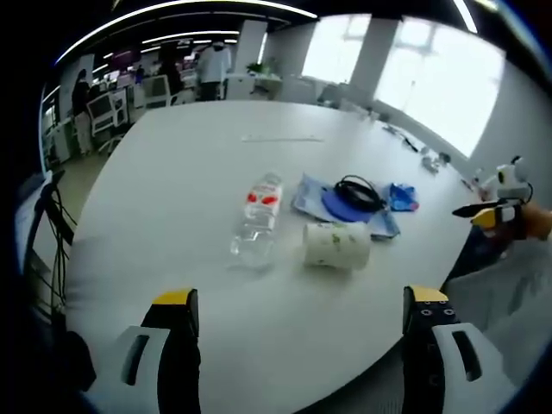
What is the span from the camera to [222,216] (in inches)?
11.13

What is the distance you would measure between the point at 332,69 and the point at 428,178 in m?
3.607

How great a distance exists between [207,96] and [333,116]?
228.4 cm

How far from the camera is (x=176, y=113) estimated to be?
24.40 inches

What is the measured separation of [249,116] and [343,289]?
0.725 meters

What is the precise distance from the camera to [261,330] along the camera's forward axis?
0.576 feet

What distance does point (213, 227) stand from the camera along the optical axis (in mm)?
263

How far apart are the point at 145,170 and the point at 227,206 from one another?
25.3 centimetres

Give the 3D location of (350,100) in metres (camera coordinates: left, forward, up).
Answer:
(-0.847, 2.240, 1.647)

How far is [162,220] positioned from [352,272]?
31.5 cm

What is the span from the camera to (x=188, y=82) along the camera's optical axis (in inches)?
77.02

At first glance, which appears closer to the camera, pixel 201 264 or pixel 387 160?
pixel 201 264

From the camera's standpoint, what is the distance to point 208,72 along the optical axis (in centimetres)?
180.3

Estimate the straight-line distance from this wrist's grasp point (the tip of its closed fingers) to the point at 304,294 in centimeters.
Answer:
11.2

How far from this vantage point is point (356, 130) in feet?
2.817

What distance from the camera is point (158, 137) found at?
43.7 centimetres

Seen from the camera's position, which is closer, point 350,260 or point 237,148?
point 350,260

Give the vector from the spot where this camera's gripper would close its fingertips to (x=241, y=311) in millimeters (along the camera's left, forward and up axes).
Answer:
(58, 63, -67)

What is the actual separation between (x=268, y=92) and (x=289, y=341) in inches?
172.98

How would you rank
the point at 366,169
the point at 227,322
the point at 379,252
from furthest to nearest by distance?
1. the point at 366,169
2. the point at 379,252
3. the point at 227,322

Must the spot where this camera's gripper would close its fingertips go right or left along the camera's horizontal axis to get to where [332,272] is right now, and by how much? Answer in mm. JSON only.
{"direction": "right", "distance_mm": 60}

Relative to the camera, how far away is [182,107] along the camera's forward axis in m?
0.696

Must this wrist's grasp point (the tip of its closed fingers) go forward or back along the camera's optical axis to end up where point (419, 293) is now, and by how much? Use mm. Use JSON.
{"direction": "back", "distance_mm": 43}

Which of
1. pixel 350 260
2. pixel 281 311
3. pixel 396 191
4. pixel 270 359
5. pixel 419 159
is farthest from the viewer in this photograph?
pixel 419 159

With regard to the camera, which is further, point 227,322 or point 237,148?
point 237,148

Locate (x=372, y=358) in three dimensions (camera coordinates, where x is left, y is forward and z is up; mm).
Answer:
(-102, 163, -189)

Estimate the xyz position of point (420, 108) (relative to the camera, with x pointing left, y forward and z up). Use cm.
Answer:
(-175.6, 175.9, 143.4)
